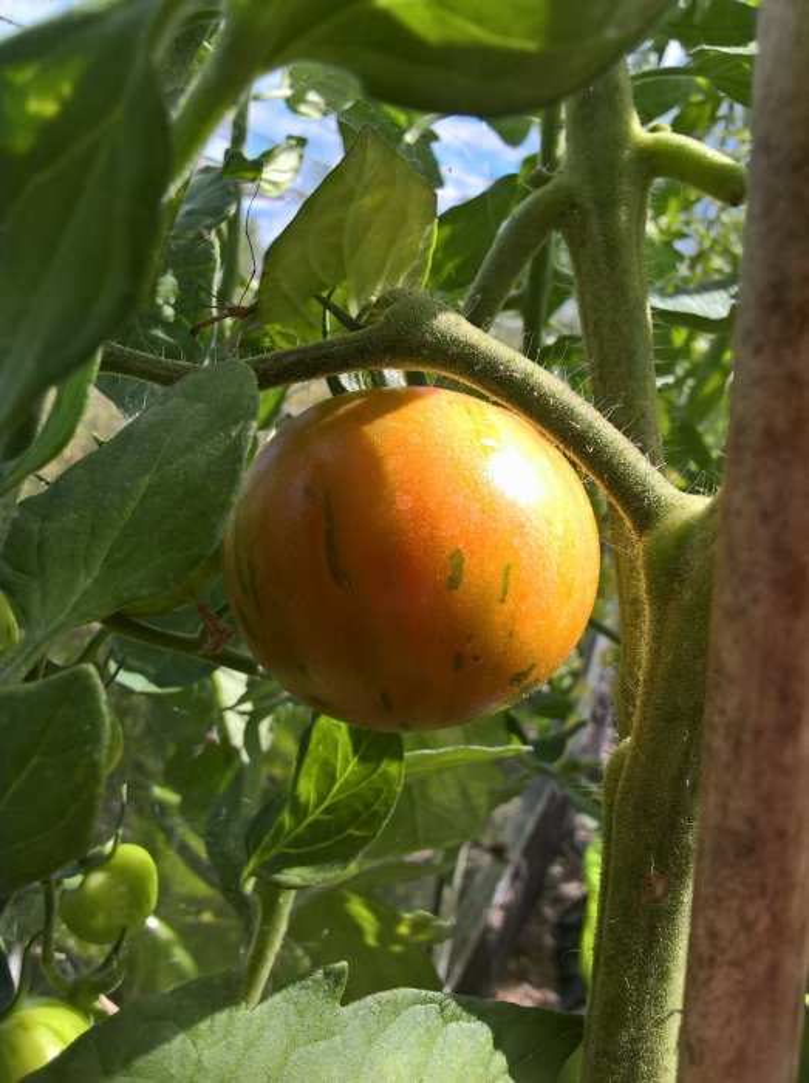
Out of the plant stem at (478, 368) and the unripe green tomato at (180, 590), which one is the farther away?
The unripe green tomato
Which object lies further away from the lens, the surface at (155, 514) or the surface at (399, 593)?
The surface at (399, 593)
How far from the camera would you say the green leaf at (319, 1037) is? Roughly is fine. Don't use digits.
Three hundred thirty-six millimetres
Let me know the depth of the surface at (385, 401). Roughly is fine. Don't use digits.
Three hundred forty millimetres
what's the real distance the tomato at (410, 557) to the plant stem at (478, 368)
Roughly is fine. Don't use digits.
Thirty-seven millimetres
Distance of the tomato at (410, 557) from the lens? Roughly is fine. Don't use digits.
Three hundred twenty-eight millimetres
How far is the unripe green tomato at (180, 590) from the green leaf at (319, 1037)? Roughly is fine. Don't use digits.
Eighty-eight millimetres
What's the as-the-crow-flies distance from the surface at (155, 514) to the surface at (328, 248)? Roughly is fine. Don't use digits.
Eighty-four millimetres
